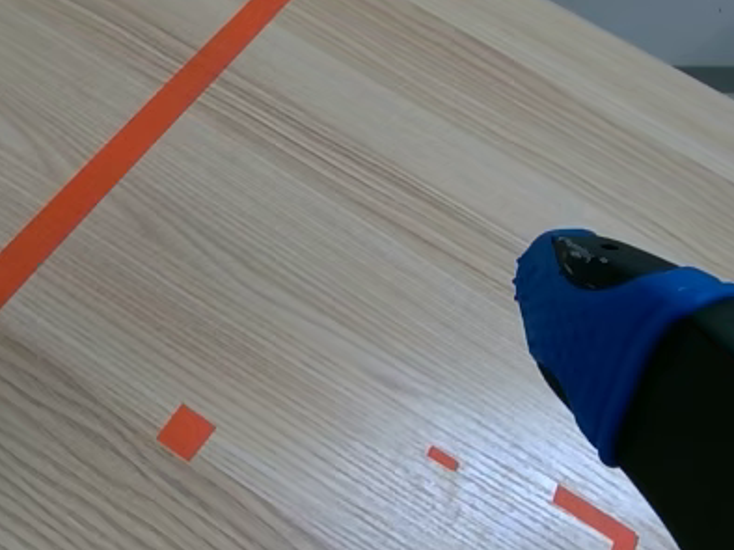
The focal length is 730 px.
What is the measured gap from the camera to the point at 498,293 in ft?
1.311

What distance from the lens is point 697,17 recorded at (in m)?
1.359

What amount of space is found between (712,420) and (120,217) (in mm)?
322

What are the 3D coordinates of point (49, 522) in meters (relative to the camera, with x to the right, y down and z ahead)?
(-0.131, 0.103, 0.293)

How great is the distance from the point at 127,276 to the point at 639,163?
0.318 meters

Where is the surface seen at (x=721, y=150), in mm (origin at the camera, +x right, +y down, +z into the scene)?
(229, -82, 492)

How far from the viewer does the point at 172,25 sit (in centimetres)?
42.4

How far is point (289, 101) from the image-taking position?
1.379 feet

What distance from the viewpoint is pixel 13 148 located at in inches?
14.21

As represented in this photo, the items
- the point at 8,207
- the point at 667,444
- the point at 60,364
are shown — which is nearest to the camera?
the point at 667,444

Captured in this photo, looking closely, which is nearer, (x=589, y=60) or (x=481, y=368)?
(x=481, y=368)

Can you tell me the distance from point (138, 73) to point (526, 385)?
0.271 m

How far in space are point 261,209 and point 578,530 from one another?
0.217 metres

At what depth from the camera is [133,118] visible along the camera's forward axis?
0.387 metres

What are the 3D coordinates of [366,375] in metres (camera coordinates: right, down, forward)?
(-0.001, 0.048, 0.359)

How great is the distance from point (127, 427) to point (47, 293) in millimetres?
76

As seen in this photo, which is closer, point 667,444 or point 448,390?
point 667,444

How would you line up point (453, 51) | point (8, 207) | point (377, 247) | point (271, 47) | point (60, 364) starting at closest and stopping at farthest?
point (60, 364)
point (8, 207)
point (377, 247)
point (271, 47)
point (453, 51)

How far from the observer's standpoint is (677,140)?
0.486 m

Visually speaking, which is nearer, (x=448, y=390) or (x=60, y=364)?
(x=60, y=364)

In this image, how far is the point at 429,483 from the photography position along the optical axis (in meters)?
0.344

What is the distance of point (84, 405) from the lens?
1.039ft

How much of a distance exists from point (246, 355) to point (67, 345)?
0.272 feet
